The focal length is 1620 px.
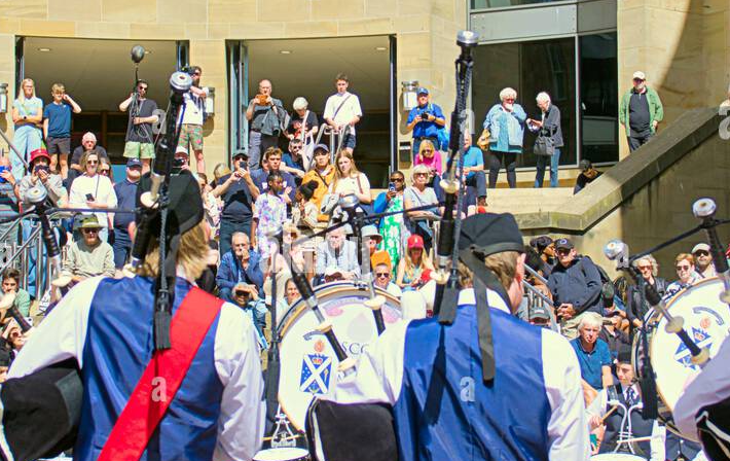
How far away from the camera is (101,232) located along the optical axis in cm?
1596

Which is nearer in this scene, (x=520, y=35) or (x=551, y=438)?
(x=551, y=438)

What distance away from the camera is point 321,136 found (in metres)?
21.4

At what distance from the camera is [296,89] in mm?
28649

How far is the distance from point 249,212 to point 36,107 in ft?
15.9

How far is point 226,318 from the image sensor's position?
15.6 ft

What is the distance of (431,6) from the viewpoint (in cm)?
2603

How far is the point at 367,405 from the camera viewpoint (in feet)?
15.0

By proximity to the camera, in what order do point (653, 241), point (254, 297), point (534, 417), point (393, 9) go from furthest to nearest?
point (393, 9) > point (653, 241) > point (254, 297) > point (534, 417)

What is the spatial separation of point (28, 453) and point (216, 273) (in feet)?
37.4

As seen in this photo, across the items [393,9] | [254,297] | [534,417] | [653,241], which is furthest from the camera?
[393,9]

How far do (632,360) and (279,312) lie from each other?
389 cm

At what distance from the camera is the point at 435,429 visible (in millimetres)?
4550

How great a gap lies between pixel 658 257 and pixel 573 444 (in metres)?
17.4

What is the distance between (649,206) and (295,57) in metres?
7.85

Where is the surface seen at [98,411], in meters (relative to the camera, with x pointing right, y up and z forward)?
(-0.77, -0.52, 4.65)

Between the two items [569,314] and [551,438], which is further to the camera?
[569,314]

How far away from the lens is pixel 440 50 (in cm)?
2602

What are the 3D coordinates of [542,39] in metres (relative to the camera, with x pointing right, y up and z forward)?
(2.95, 3.17, 27.31)

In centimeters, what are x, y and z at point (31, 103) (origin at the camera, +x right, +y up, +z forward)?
(-435, 166, 2113)

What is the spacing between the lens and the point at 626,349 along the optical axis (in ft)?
41.2

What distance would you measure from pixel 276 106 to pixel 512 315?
16435 millimetres

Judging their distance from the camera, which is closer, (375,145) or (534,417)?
(534,417)
